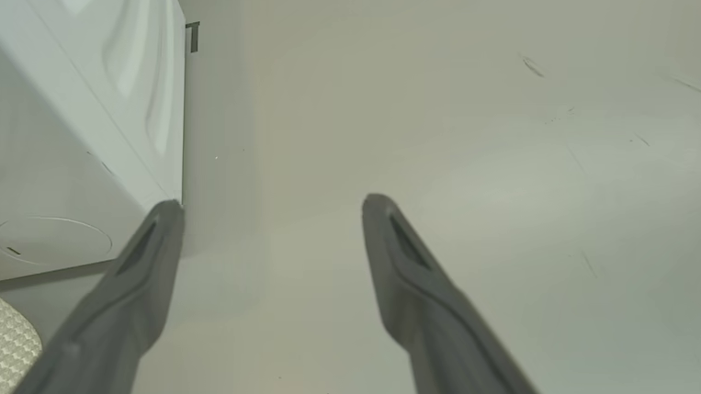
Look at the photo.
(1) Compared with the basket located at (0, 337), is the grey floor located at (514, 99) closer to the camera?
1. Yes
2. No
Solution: 2
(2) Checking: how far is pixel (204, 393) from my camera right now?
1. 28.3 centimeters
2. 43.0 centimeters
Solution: 2
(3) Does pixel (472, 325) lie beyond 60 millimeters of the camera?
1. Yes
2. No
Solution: 1
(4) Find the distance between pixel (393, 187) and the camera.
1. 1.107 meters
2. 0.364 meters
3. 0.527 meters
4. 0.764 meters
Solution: 3
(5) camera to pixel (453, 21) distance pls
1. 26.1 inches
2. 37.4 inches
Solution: 1
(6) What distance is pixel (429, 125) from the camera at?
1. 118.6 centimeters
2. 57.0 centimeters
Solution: 2
